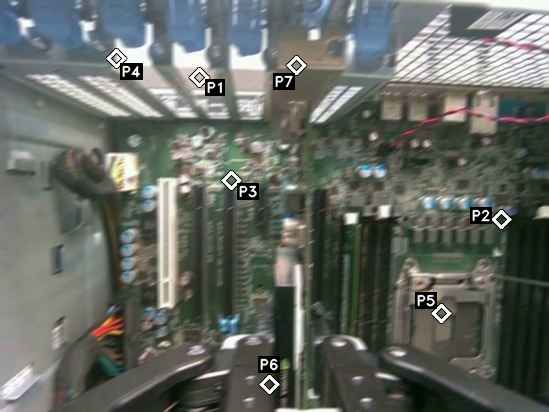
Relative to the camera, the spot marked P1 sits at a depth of 13.7 cm.
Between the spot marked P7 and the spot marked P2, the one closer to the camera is the spot marked P7.
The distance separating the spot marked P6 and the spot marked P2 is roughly 23.4 cm.
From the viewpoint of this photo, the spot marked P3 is 23.2 cm away.
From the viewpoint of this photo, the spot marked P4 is 12.0 cm away.
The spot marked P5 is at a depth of 24.4 cm.
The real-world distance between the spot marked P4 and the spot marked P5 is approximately 25.3 cm.
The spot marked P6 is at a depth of 8.2 cm.
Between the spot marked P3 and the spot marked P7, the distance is 12.3 cm.
